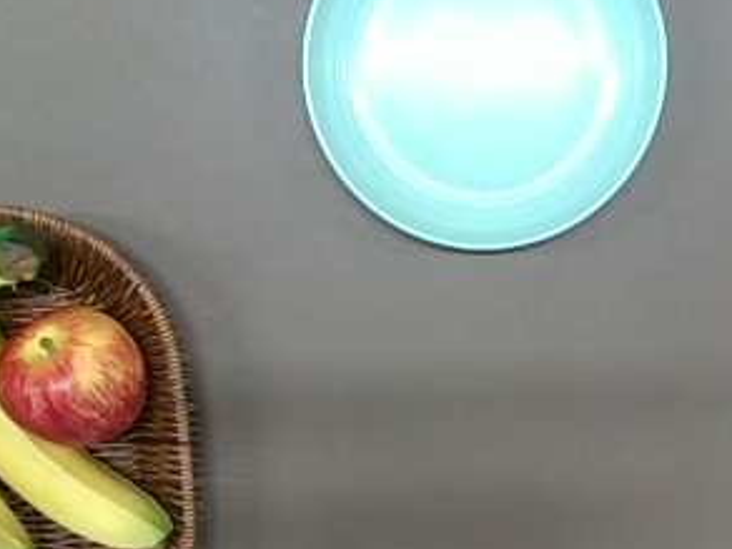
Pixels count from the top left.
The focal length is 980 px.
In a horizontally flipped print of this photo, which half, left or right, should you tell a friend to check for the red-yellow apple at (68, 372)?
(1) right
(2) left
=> 1
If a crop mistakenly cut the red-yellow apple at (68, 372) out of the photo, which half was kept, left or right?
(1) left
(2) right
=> 2
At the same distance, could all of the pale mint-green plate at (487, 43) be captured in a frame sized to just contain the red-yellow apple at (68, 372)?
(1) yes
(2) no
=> 2
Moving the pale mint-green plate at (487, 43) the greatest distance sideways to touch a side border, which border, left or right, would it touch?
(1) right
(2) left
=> 2
